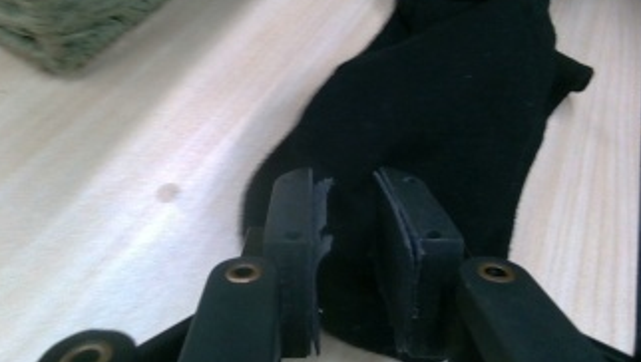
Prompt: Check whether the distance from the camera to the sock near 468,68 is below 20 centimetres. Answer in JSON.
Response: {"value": true}

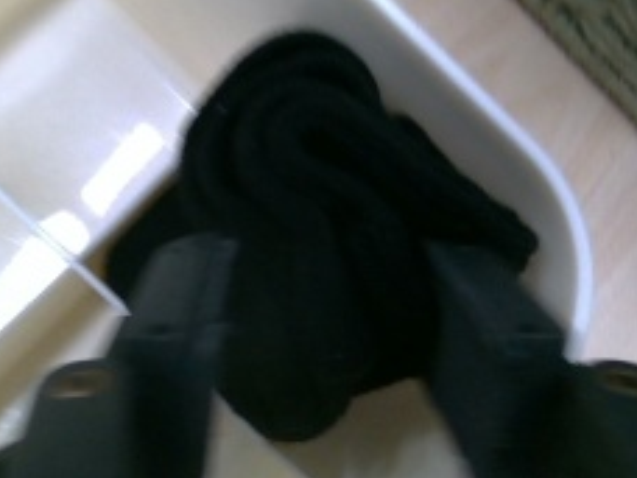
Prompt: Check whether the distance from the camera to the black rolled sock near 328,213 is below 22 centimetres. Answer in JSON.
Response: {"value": true}

